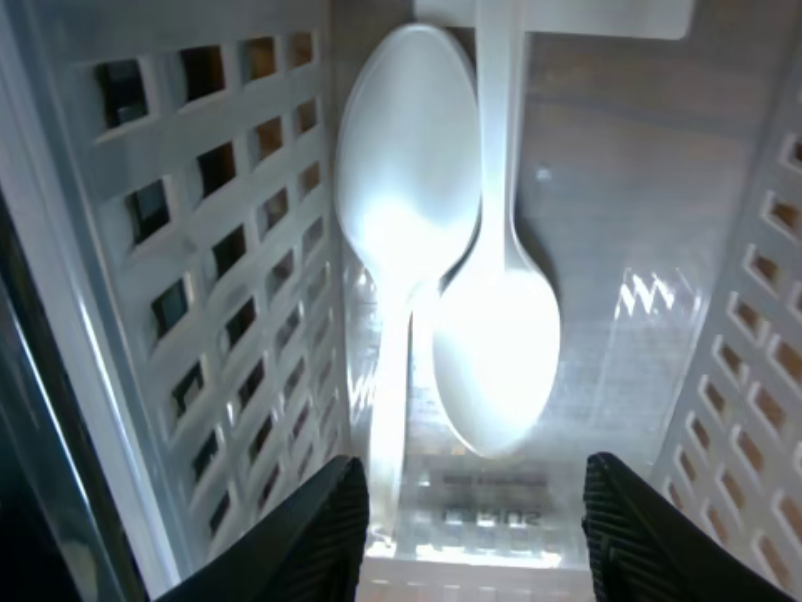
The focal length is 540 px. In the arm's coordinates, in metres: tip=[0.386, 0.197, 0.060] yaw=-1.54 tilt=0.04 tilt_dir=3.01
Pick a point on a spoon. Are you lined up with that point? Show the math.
Spoon: at (498, 311)
Going straight down, the gripper lands at: (468, 327)
Gap right in the image ≈ 0.009 m
Gap up in the image ≈ 0.005 m
Image right, in the arm's axes = (cos(yaw), sin(yaw)) = (cos(-1.54), sin(-1.54)) = (0.031, -1.000)
Image up, in the arm's axes = (-sin(yaw), cos(yaw)) = (1.000, 0.031)
Move = gap right × image right + gap up × image up = 0.009 × (0.031, -1.000) + 0.005 × (1.000, 0.031) = (0.005, -0.009) m
Goal = tip + move = (0.386, 0.197) + (0.005, -0.009) = (0.391, 0.188) m
Distance to move = √(0.005² + (-0.009)²) = 0.010 m
Lined up (within 0.02 m)? 0.010 < 0.02, so yes
